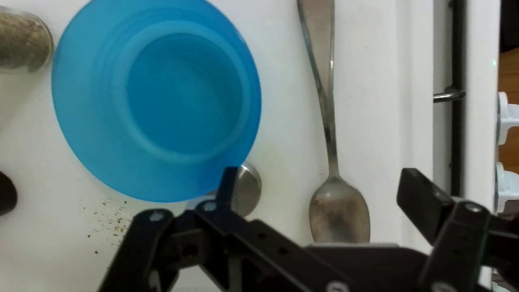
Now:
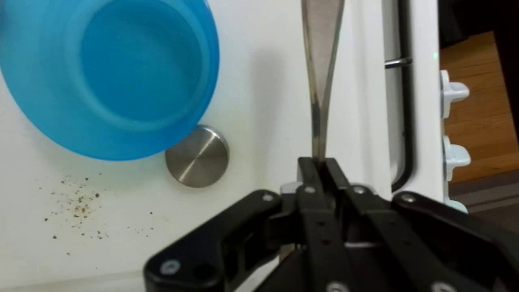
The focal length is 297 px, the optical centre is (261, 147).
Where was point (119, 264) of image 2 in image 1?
hidden
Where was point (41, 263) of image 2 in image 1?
[84, 274]
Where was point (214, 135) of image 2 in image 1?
[244, 169]
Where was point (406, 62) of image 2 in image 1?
[458, 96]
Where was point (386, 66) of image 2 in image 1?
[434, 100]
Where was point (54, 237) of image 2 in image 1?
[95, 252]
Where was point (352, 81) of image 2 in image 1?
[396, 118]
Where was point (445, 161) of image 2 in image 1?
[497, 192]
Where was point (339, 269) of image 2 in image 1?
on the gripper
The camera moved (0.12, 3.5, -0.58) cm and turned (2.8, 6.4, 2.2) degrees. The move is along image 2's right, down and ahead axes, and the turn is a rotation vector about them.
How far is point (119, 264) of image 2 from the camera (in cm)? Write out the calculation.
Match in image 1: hidden, so can't triangulate
Estimated depth ≈ 23.9 cm
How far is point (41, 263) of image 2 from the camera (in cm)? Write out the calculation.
Match in image 1: (84, 274)
Lens distortion: small
Without the rotation = (84, 274) rotated by (-2.8, -6.4, -2.2) degrees = (36, 311)
Parallax in y = 311 - 263 = 48 px
Pixels from centre = 311 - 147 = 164 px
Depth = (focal length · move down - pixels from centre · move ahead) / parallax = (297 · 3.5 - 164 · (-0.58)) / 48 = (1039.5 - (-95.12)) / 48 = 1134.62 / 48 = 23.6 cm
